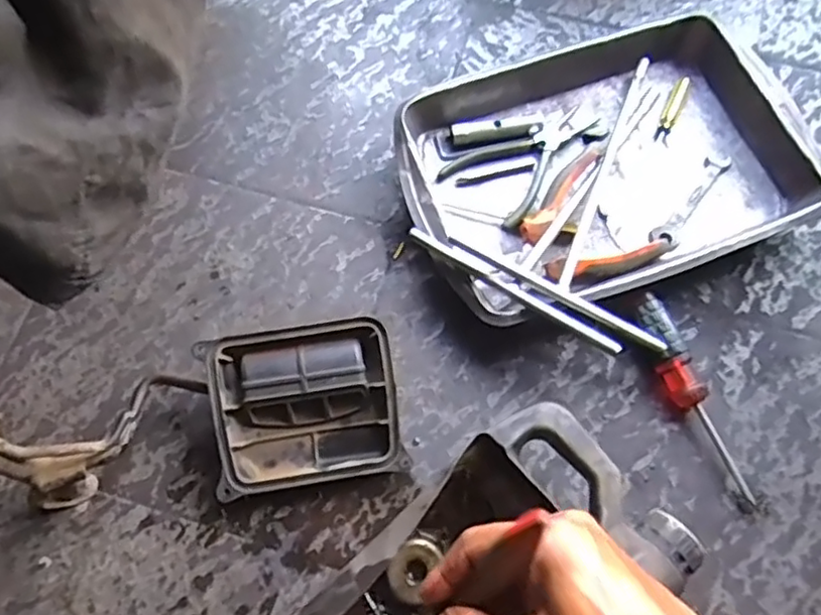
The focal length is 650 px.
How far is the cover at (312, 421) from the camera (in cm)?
52.7
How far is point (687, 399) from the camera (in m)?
0.520
